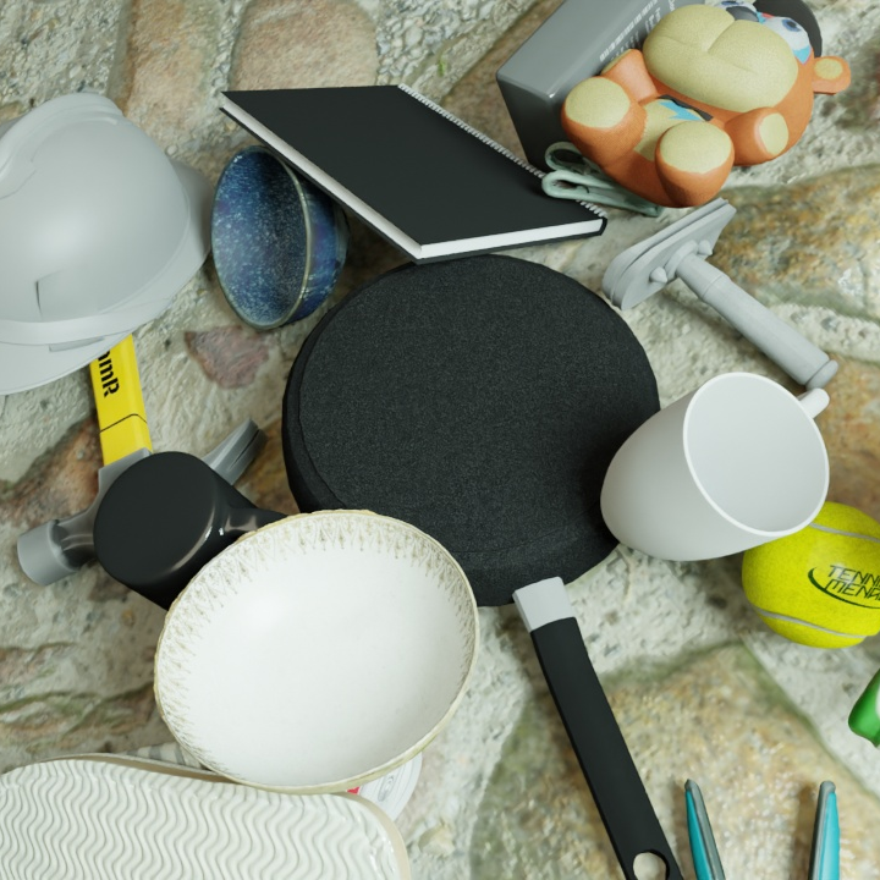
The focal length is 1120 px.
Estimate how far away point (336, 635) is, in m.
0.480
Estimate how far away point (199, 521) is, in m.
0.586
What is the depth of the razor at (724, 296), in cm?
58.6
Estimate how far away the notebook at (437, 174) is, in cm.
68.4
